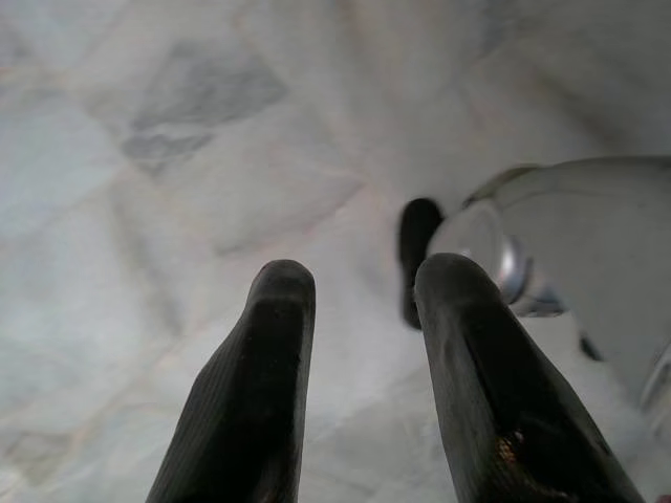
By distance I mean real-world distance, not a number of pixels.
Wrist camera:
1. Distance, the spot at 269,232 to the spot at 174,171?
6.5in
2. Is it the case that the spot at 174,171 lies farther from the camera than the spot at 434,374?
Yes
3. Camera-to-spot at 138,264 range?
25.0in
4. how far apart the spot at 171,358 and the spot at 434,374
25.0in
